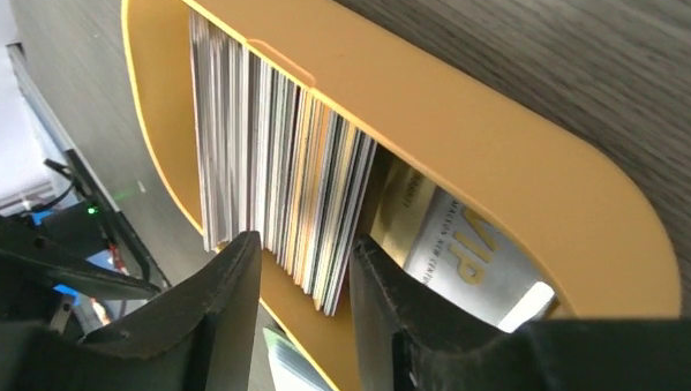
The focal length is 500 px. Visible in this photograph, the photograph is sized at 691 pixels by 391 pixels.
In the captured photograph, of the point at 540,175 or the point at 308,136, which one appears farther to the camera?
the point at 308,136

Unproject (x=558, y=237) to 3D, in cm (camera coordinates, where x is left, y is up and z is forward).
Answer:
(-3.7, -0.7, 8.9)

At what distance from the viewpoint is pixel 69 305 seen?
34.8 cm

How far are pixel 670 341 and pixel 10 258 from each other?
0.350 metres

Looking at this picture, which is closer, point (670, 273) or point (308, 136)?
point (670, 273)

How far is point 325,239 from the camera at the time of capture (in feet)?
0.512

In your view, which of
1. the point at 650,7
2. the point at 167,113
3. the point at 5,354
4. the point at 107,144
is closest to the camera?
the point at 5,354

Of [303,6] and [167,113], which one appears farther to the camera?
[167,113]

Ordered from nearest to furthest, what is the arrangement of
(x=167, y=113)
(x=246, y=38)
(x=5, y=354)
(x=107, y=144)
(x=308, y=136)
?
(x=5, y=354) → (x=246, y=38) → (x=308, y=136) → (x=167, y=113) → (x=107, y=144)

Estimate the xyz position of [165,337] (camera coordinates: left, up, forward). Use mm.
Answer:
(26, -21, 72)

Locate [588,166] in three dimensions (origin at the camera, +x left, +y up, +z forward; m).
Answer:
(-0.049, 0.006, 0.104)

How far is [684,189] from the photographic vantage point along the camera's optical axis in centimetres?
10.3

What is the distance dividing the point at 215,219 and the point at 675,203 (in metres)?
0.143

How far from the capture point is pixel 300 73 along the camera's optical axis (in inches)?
4.41

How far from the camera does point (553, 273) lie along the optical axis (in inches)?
3.33

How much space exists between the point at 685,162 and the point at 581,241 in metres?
0.030

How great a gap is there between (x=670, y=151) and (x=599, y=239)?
0.086ft

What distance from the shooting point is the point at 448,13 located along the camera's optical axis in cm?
12.5

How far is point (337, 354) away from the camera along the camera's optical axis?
0.544 ft

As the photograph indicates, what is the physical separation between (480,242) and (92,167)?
0.514 meters

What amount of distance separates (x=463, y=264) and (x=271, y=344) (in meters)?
0.185

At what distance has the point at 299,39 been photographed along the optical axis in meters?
0.123

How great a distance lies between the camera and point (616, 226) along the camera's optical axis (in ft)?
0.316
